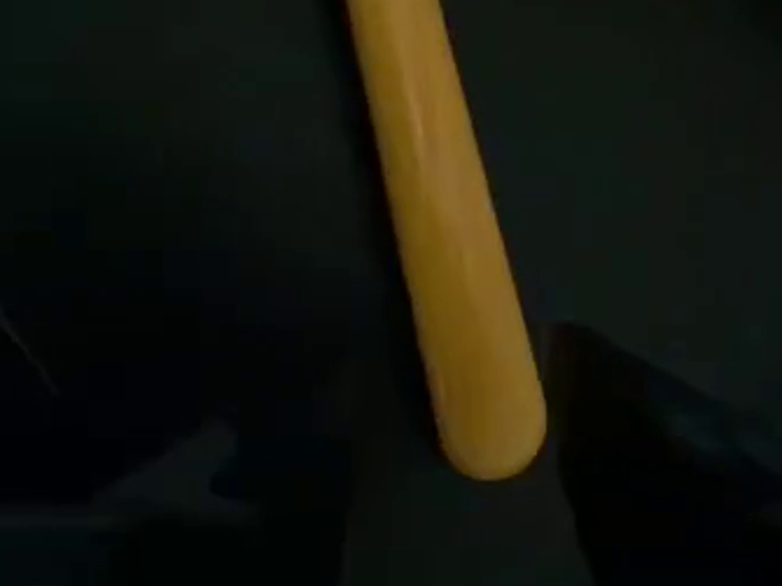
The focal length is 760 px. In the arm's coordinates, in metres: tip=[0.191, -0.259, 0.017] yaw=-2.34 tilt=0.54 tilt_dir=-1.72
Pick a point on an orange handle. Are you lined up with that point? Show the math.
Orange handle: at (451, 255)
Going straight down, the gripper lands at: (436, 351)
Error right in the image ~ 0.002 m
Error up in the image ~ 0.015 m
Image right, in the arm's axes = (cos(yaw), sin(yaw)) = (cos(-2.34), sin(-2.34)) = (-0.696, -0.718)
Image up, in the arm's axes = (-sin(yaw), cos(yaw)) = (0.718, -0.696)
Move = error right * image right + error up * image up = 0.002 * (-0.696, -0.718) + 0.015 * (0.718, -0.696) = (0.009, -0.012) m
Target = tip + move = (0.191, -0.259) + (0.009, -0.012) = (0.200, -0.271) m
Length of the move = sqrt(0.009**2 + (-0.012)**2) = 0.015 m
Lined up (within 0.02 m)? 0.015 < 0.02, so yes
